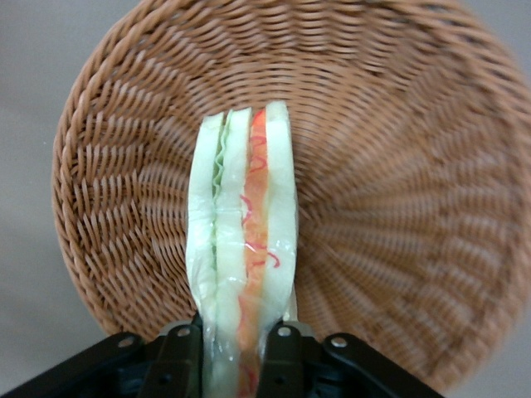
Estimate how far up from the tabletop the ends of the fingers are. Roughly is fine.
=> The tool tip's height over the tabletop is 0.09 meters.
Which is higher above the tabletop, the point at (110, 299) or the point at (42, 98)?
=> The one that's higher is the point at (110, 299).
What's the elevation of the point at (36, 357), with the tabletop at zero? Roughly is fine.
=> Measured up from the tabletop, the point at (36, 357) is at 0.00 meters.
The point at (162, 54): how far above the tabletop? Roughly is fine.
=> The point at (162, 54) is 0.04 meters above the tabletop.
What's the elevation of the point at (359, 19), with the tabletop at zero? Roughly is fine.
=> The point at (359, 19) is 0.04 meters above the tabletop.
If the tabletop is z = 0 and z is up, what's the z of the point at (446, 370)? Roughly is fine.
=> Relative to the tabletop, the height of the point at (446, 370) is 0.06 meters.
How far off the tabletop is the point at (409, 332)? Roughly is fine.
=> Measured up from the tabletop, the point at (409, 332) is at 0.03 meters.
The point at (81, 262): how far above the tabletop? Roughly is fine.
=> Relative to the tabletop, the height of the point at (81, 262) is 0.05 meters.
